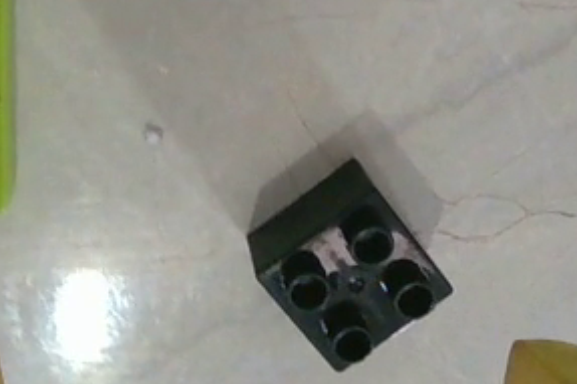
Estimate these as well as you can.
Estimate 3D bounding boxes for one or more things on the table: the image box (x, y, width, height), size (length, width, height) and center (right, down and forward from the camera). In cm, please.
1. black toy brick: [247, 161, 205, 209]; [3.2, 3.1, 2.4]; [1.2, 1.5, 17.8] cm

